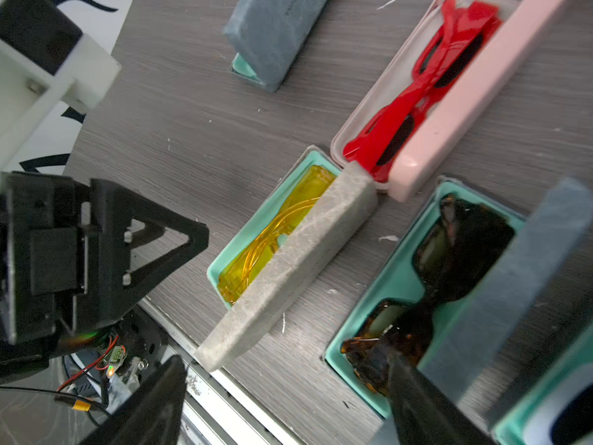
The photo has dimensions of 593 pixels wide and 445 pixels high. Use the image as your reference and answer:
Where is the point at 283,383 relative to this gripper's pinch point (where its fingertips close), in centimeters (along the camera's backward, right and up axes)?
(-13.1, -1.1, -8.6)

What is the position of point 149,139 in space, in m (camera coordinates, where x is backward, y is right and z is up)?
(-0.345, -0.205, 0.108)

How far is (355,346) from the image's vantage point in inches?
7.40

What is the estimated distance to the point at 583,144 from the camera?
0.558ft

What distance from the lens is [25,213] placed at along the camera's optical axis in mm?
107

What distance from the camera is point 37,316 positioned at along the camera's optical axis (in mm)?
110

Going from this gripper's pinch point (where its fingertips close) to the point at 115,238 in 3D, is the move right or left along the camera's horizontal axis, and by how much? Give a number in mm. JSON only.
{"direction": "left", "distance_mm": 88}

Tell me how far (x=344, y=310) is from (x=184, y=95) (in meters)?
0.319

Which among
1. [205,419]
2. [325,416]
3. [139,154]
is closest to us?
[325,416]

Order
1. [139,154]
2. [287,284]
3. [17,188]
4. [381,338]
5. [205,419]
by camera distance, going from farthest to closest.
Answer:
[139,154], [205,419], [381,338], [287,284], [17,188]

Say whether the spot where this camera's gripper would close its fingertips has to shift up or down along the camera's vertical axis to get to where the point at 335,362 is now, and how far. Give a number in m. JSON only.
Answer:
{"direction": "down", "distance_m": 0.050}

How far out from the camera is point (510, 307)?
10.8cm

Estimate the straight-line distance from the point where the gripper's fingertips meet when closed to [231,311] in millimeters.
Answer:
77

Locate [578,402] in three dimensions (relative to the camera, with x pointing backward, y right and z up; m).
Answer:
(-0.146, 0.163, -0.097)

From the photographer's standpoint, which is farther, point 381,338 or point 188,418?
point 188,418

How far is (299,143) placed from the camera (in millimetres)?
254

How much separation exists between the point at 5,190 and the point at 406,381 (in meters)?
0.175

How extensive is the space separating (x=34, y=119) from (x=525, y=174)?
0.976 ft

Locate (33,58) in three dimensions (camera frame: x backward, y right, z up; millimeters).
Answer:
(-114, -122, 71)

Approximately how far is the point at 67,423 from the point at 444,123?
19.14 inches

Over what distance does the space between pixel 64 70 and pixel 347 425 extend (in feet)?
0.934

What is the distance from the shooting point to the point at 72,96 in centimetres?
12.9

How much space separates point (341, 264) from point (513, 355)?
12.8cm

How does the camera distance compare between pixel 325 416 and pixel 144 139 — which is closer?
pixel 325 416

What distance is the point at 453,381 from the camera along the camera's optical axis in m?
0.112

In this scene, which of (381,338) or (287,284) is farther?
(381,338)

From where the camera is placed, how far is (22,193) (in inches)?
4.21
